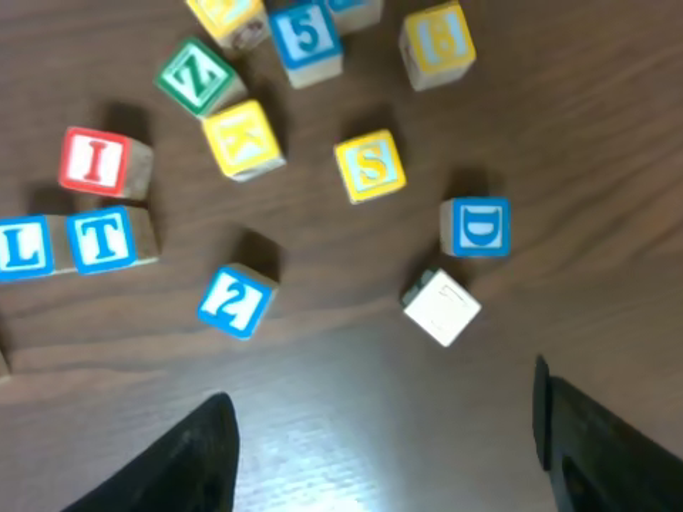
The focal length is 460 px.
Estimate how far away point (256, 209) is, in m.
0.266
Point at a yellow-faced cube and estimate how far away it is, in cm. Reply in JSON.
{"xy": [372, 171], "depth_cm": 24.0}
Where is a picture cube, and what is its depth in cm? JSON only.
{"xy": [232, 307], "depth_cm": 23.8}
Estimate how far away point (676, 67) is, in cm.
28.2
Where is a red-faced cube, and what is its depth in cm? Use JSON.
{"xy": [106, 161], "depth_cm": 22.9}
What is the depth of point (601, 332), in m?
0.286
